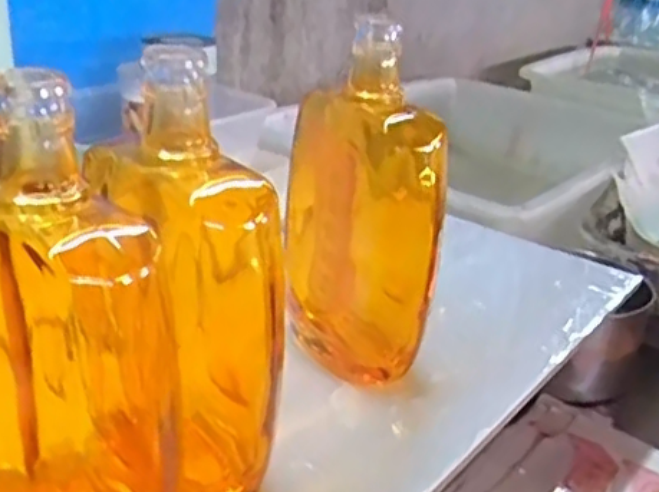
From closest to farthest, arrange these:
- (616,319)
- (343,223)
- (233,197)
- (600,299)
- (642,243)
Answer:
(233,197), (343,223), (600,299), (616,319), (642,243)

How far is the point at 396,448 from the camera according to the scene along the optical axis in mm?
425

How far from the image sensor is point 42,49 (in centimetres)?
66.8

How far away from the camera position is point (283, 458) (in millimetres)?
400

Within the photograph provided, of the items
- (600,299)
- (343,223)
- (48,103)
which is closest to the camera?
(48,103)

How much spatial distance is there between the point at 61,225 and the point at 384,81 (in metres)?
0.20

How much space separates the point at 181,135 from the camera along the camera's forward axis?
12.49 inches

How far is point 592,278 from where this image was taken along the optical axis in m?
0.63

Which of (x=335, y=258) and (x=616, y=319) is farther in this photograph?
(x=616, y=319)

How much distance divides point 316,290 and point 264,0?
0.51 m

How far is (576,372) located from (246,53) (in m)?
0.49

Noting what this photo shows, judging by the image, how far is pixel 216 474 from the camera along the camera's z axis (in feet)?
1.22

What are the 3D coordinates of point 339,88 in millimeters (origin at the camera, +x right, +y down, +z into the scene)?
(5, -83, 425)

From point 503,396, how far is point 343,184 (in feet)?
0.52

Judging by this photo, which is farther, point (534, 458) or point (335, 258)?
point (534, 458)

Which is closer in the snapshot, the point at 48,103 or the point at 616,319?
the point at 48,103

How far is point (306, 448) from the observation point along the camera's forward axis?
0.41 meters

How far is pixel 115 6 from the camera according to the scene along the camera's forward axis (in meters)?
0.72

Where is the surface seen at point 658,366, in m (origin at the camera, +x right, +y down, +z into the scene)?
(0.321, 0.118, 0.786)

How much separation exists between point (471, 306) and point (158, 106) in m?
0.31

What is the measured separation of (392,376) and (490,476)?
0.18 metres

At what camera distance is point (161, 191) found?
32.6 cm

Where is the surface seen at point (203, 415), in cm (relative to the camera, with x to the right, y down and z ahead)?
(-6.1, 8.2, 39.2)
